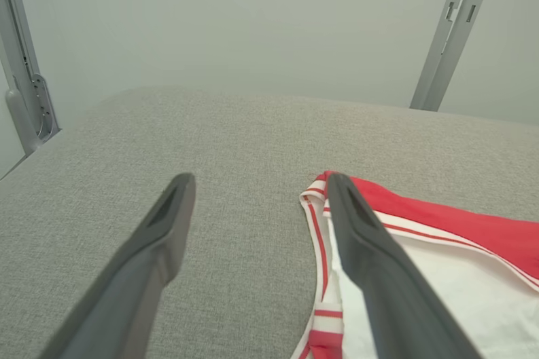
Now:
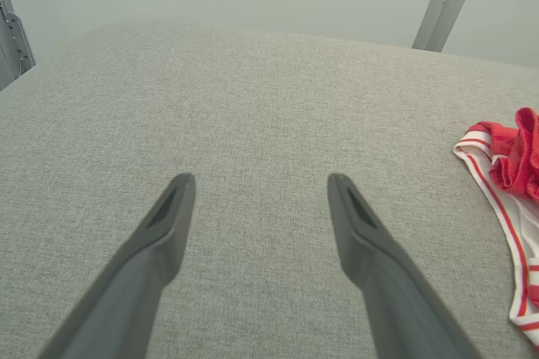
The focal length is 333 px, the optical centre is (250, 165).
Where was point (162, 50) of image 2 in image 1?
[178, 117]
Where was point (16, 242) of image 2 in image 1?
[45, 306]
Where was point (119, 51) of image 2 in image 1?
[138, 118]
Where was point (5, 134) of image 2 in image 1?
[36, 200]
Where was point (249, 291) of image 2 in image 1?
[259, 356]
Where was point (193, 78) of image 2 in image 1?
[206, 145]
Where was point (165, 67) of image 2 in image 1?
[180, 134]
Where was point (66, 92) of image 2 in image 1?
[91, 159]
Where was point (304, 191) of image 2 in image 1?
[309, 256]
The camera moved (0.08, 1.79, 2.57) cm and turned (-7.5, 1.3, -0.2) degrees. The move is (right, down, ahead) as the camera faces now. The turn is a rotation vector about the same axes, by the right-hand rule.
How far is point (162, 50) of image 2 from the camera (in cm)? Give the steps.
In image 1: (178, 117)
Lens distortion: small
Without the rotation = (178, 117) rotated by (7.5, -1.3, 0.2) degrees = (168, 71)
Parallax in y = 71 - 50 = 21 px
Pixels from centre = 71 - 165 = -94 px
Depth = (focal length · move down - pixels from centre · move ahead) / parallax = (333 · 1.79 - (-94) · 2.57) / 21 = (596.07 - (-241.58)) / 21 = 837.65 / 21 = 39.9 cm
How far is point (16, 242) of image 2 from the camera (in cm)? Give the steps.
In image 1: (45, 306)
Lens distortion: small
Without the rotation = (45, 306) rotated by (7.5, -1.3, 0.2) degrees = (44, 258)
Parallax in x = 44 - 16 = 28 px
Pixels from centre = 44 - 250 = -206 px
Depth = (focal length · move right - pixels from centre · move ahead) / parallax = (333 · 0.08 - (-206) · 2.57) / 28 = (26.64 - (-529.42)) / 28 = 556.06 / 28 = 19.9 cm
